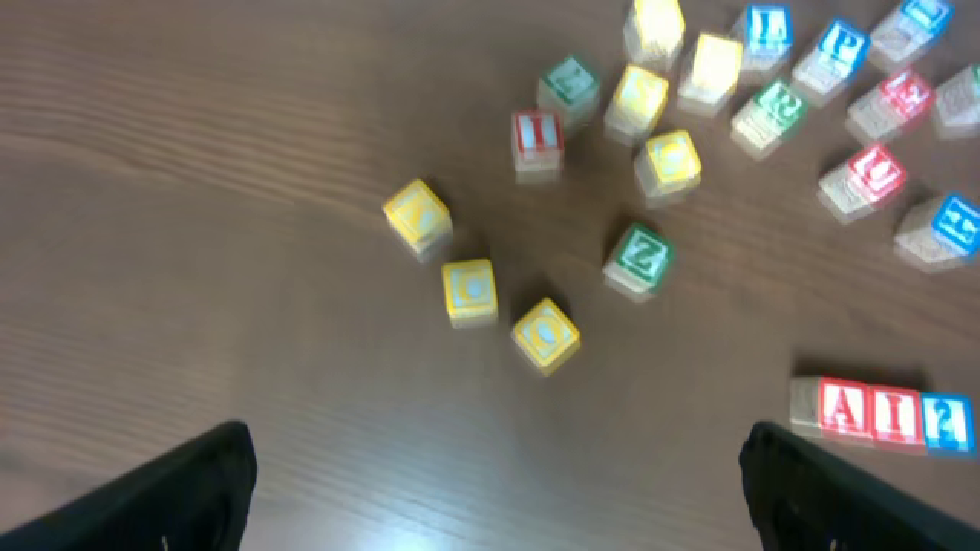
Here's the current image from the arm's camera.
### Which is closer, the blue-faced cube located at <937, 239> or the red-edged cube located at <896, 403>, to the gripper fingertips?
the red-edged cube

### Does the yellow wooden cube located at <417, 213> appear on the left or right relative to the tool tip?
left

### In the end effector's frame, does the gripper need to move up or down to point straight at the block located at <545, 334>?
down

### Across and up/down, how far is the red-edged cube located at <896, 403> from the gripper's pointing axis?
right by 0.236 m / down by 0.122 m

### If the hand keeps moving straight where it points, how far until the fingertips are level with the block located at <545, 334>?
0.176 m

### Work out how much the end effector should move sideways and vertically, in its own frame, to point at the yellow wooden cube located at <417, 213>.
left by 0.046 m / down by 0.028 m

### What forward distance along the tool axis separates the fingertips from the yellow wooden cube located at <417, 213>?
0.219 m

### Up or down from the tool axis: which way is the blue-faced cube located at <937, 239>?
down

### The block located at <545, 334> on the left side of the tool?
no

